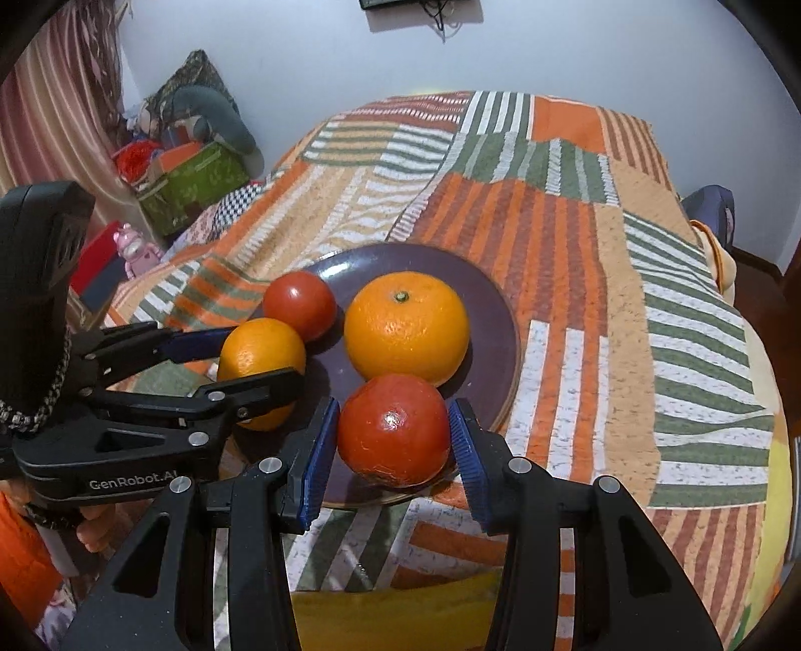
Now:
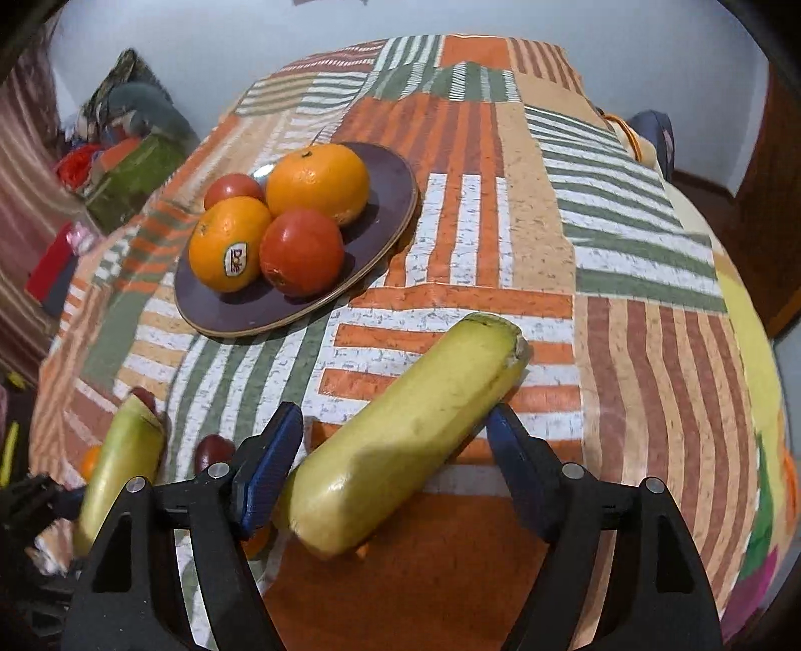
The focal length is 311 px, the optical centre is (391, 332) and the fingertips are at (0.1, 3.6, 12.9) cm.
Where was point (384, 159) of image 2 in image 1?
[481, 290]
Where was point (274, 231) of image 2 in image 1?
[369, 406]
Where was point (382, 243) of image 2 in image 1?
[479, 426]
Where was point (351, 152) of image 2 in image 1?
[451, 294]
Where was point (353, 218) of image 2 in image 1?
[449, 377]
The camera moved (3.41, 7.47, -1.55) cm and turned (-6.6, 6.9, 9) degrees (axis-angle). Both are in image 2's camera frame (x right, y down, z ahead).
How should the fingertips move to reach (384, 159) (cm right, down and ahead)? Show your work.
Same point in image 1: (481, 290)
Lens distortion: too large to triangulate
Depth by eye ≈ 20.6 cm
Right of the camera ≈ -0.5 cm
Down from the camera ≈ -12.8 cm
Offset = (right, down, depth) − fingertips = (-0.5, -12.8, 20.6) − (0.1, 3.6, 12.9) = (-0.6, -16.4, 7.7) cm
Would the fingertips close on that exact spot? no
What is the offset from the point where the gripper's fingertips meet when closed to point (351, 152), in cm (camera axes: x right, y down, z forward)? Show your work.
Same point in image 1: (451, 294)
Lens distortion: too large to triangulate
Depth by eye ≈ 16.8 cm
Right of the camera ≈ -2.5 cm
Down from the camera ≈ -11.1 cm
Offset = (right, down, depth) − fingertips = (-2.5, -11.1, 16.8) − (0.1, 3.6, 12.9) = (-2.6, -14.7, 3.9) cm
Would the fingertips close on that exact spot? no
